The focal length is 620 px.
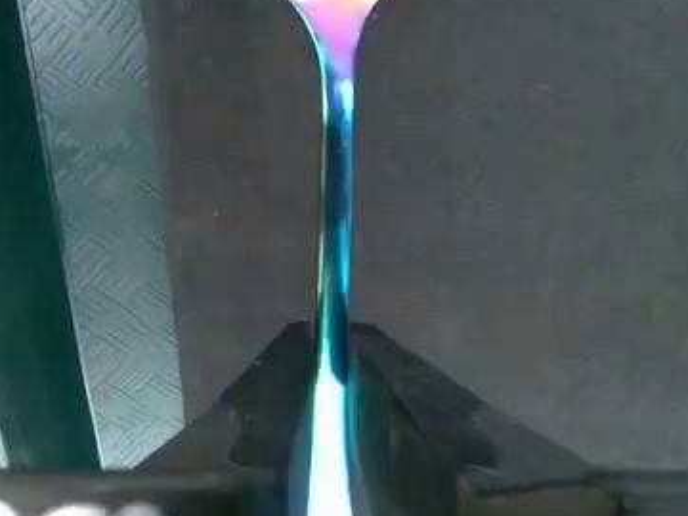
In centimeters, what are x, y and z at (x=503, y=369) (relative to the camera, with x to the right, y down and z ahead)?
(3.8, 2.7, 15.4)

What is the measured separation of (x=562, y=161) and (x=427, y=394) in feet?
0.25

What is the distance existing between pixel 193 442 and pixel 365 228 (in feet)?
0.25

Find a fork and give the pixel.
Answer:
(331, 125)

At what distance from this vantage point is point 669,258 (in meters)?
0.15

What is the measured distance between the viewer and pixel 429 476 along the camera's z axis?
6.7 cm

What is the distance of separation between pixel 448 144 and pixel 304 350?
0.191 ft

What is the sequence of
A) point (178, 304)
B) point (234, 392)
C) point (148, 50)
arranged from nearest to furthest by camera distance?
point (234, 392) → point (148, 50) → point (178, 304)

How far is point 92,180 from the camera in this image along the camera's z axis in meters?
0.12

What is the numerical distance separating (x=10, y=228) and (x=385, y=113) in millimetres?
78

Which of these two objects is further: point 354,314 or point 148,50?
point 354,314

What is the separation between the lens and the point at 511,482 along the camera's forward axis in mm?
57

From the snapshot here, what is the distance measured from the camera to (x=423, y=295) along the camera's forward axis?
14.2 cm

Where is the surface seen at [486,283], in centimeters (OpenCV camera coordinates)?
(3.1, 0.6, 14.4)

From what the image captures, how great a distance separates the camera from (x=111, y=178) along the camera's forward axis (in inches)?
4.76

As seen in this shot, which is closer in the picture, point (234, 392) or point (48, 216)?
point (234, 392)

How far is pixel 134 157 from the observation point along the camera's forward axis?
12.0cm

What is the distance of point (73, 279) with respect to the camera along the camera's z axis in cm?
12.8
